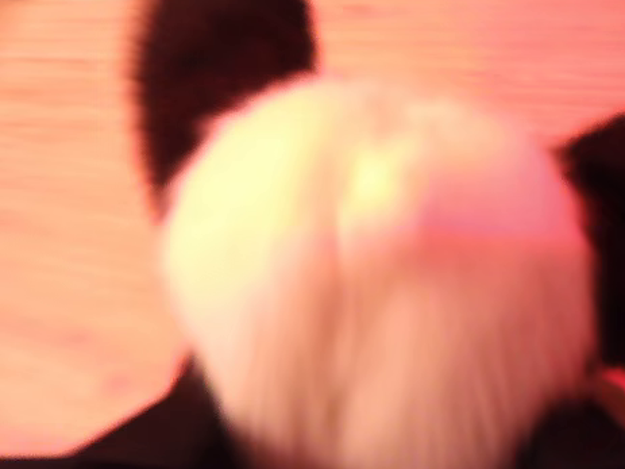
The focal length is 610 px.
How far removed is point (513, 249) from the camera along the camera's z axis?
8.8 centimetres

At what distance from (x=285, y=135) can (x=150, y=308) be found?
17.7 cm

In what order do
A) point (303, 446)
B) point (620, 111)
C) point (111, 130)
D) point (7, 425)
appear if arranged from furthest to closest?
point (111, 130), point (7, 425), point (620, 111), point (303, 446)

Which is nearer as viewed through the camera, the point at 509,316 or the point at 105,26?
the point at 509,316

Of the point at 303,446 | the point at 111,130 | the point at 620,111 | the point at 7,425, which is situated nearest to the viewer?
the point at 303,446

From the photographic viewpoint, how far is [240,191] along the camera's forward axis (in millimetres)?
91

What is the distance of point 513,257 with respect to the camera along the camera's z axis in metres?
0.088

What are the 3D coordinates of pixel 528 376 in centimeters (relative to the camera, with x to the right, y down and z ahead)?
(3.0, 2.0, 8.5)

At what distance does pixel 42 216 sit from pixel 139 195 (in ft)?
0.176

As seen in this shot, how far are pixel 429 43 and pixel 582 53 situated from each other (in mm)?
63

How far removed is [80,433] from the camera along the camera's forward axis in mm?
241

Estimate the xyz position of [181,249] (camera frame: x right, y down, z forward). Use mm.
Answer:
(-19, 2, 93)

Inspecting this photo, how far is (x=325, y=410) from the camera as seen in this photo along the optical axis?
8.1cm

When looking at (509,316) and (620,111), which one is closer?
(509,316)

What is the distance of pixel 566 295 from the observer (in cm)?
9.1

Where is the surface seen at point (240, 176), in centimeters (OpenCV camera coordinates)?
(-1.1, -0.9, 9.2)

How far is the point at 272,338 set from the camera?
3.26 inches

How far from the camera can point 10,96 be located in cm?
35.7

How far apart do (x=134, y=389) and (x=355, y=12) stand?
19.0 centimetres

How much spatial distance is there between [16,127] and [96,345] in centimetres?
15.2

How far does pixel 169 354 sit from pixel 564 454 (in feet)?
0.607

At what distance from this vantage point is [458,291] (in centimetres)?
8.4

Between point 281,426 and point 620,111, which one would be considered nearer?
point 281,426
